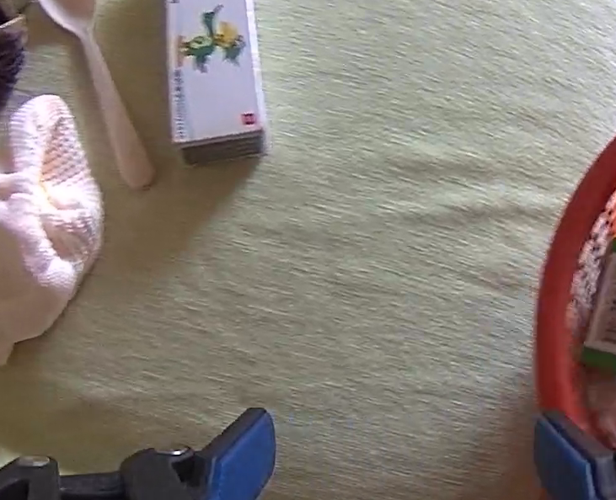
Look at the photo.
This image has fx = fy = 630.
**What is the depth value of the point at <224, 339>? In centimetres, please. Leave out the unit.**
26.4

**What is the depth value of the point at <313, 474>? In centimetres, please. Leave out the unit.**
25.4

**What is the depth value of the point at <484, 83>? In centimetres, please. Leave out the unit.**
29.2

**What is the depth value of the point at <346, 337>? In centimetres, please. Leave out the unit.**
26.5

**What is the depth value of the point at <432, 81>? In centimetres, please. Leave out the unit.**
29.1

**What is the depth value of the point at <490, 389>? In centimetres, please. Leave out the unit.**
25.9

